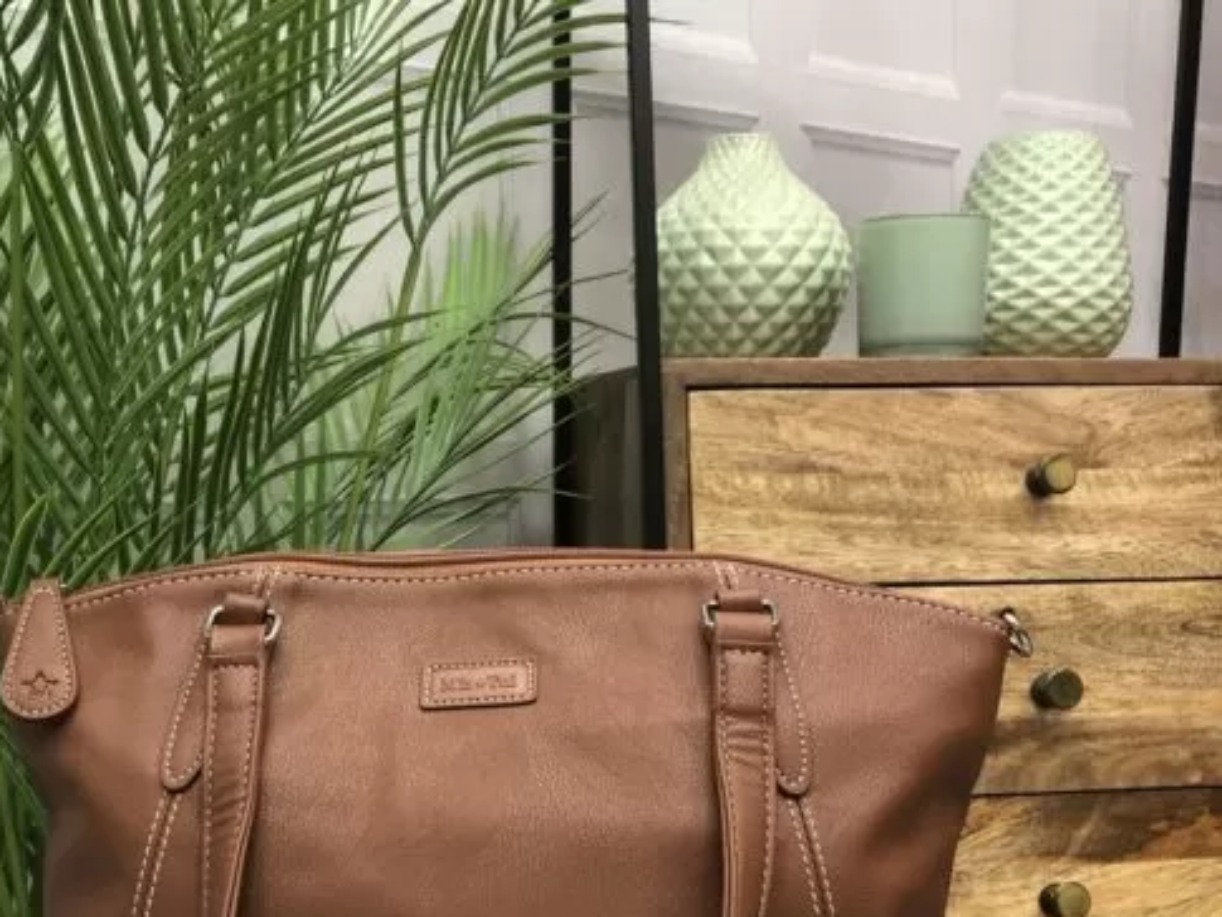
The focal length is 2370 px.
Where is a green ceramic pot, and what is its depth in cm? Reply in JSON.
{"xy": [1051, 245], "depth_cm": 148.4}
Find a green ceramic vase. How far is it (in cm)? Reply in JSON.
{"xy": [749, 258], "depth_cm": 141.7}
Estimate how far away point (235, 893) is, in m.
0.97
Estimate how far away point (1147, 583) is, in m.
1.41
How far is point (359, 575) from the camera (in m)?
1.03
